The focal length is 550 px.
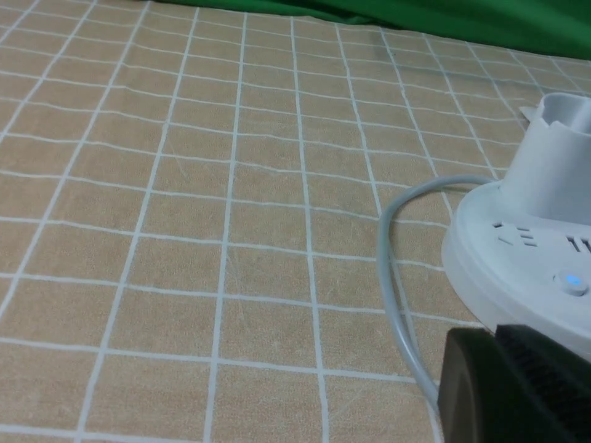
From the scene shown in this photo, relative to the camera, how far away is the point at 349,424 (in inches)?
9.36

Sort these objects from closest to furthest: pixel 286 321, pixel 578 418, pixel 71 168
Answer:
pixel 578 418 < pixel 286 321 < pixel 71 168

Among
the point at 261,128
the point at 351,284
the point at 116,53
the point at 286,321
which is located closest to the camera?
the point at 286,321

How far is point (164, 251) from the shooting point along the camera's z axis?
0.982 feet

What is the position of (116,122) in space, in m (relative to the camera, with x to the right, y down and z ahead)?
(-0.125, -0.069, 0.388)

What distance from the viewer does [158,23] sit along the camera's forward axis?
0.53 metres

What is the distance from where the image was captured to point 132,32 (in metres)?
0.51

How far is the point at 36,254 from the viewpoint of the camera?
28.3 cm

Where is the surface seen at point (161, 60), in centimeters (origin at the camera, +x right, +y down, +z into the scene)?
(-11.4, -13.7, 47.2)

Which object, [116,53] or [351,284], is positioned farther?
[116,53]

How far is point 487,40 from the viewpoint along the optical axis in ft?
2.04

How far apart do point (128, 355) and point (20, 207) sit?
0.12 m

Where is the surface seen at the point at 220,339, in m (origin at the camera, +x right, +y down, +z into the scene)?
(-0.036, 0.056, 0.260)

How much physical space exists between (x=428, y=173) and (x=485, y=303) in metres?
0.14

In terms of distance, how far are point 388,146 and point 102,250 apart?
229 millimetres

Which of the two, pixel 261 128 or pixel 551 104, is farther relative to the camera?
pixel 261 128

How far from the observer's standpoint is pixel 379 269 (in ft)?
1.02

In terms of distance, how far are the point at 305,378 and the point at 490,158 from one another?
0.26 m

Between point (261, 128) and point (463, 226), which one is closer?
point (463, 226)

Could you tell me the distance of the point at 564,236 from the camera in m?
0.32

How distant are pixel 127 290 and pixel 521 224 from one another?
21.7 cm

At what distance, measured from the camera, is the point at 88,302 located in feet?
0.87

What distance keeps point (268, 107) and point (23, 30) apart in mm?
227
